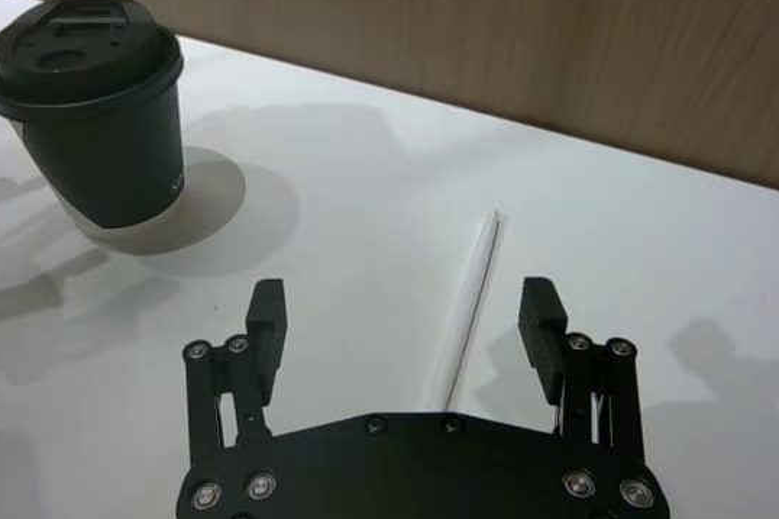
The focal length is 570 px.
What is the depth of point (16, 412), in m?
0.235
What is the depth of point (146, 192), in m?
0.293
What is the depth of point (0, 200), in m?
0.329
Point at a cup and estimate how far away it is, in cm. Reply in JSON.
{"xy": [83, 71], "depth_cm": 24.1}
